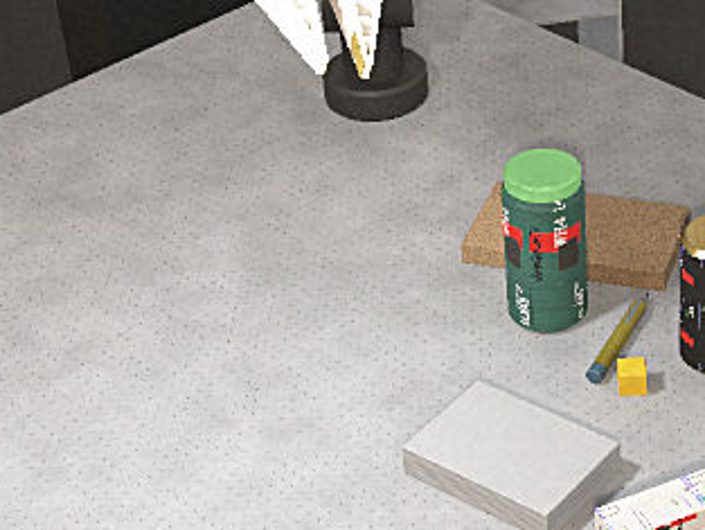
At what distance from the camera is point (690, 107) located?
184.2cm

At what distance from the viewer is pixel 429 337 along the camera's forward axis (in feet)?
5.174

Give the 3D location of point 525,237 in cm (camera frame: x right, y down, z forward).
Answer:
(14.0, -2.2, 150.8)

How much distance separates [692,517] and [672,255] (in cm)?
35.5

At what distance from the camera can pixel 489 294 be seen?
1618 millimetres

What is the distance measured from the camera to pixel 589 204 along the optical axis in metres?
1.680

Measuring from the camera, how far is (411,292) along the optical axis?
1.632 metres

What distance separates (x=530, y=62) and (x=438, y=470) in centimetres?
66.0

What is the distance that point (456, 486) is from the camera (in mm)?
1403

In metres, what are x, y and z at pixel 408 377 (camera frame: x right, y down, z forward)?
(0.046, 0.093, 1.535)

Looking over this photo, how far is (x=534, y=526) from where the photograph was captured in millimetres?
1363

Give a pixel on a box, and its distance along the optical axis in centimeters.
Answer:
(512, 458), 139.9 centimeters

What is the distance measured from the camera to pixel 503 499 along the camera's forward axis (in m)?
1.372
